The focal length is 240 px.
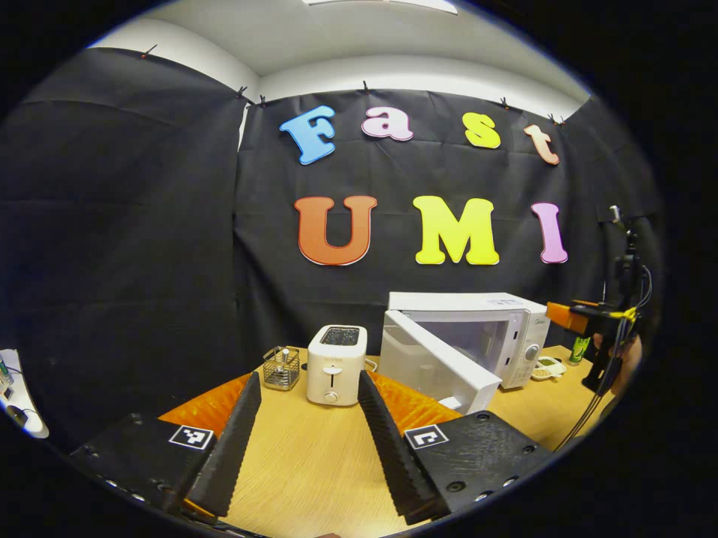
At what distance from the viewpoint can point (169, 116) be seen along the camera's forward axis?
1.531 ft

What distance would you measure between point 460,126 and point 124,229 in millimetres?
1348

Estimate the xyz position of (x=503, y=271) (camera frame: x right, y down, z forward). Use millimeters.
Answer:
(575, 9, 820)

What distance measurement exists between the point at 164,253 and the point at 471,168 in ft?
3.88

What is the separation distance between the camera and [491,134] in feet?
2.71

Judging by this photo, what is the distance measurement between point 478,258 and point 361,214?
1.572 ft

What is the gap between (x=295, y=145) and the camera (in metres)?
0.86

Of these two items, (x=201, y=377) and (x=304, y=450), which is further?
(x=201, y=377)

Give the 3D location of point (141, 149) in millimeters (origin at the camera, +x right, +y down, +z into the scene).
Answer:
(-648, -447, 416)

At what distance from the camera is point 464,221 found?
83.9cm

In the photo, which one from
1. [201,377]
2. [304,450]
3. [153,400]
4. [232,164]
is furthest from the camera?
[232,164]

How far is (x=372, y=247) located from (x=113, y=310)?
0.88 meters

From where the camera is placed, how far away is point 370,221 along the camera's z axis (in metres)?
0.85

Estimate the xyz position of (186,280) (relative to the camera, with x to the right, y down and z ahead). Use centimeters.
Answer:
(-55.4, 4.2, 62.8)

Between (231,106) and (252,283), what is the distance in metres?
0.93

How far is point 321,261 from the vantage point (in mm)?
856

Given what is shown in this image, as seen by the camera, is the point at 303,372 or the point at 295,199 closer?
the point at 303,372

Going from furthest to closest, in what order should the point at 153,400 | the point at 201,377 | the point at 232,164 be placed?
the point at 232,164
the point at 201,377
the point at 153,400

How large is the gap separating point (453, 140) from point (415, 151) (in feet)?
0.68

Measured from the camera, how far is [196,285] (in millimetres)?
661

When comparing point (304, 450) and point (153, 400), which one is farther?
point (153, 400)

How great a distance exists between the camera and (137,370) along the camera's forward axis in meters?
0.42

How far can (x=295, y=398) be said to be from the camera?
0.45 meters
